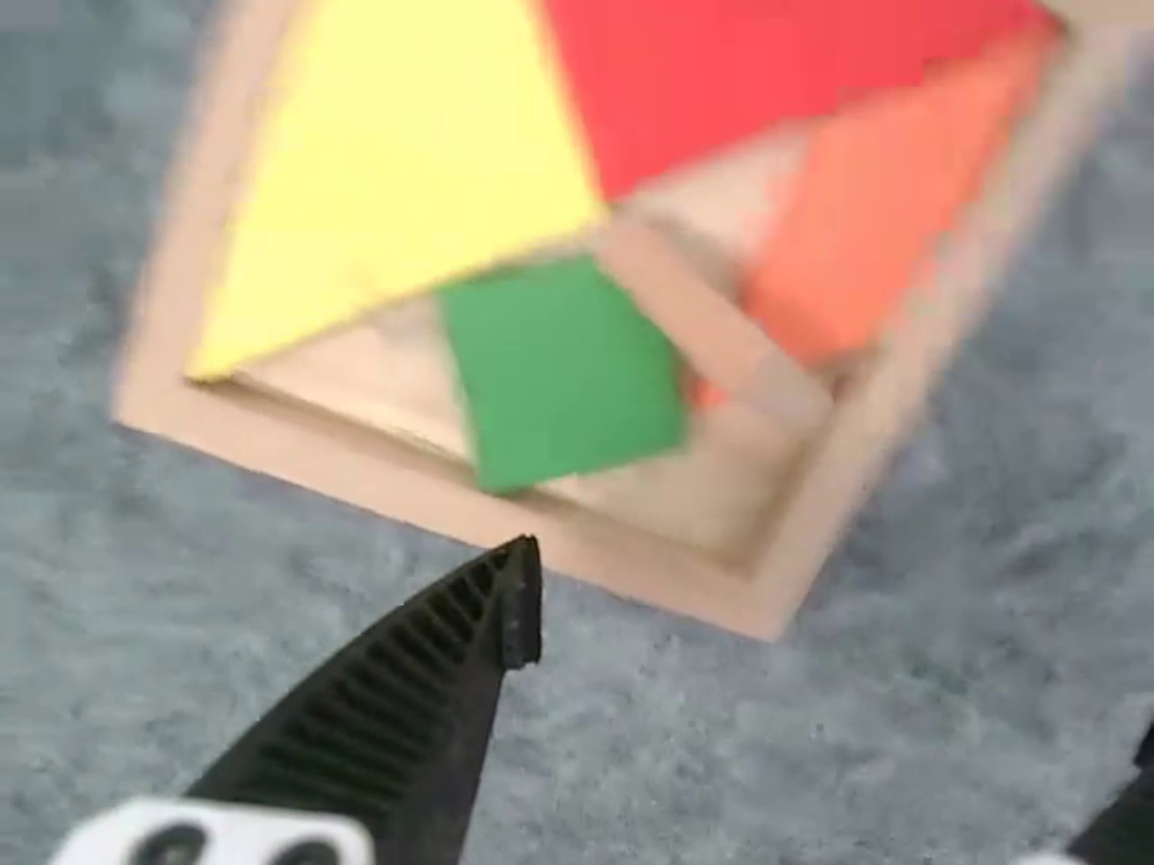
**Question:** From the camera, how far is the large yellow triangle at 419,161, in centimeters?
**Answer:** 12.1 centimeters, roughly.

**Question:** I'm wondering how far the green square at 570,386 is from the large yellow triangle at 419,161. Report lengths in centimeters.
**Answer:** My estimate is 4.1 centimeters.

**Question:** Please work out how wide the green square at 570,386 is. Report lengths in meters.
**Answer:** About 0.035 meters across.

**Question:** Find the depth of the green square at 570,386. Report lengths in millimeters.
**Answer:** The depth is 133 millimeters.

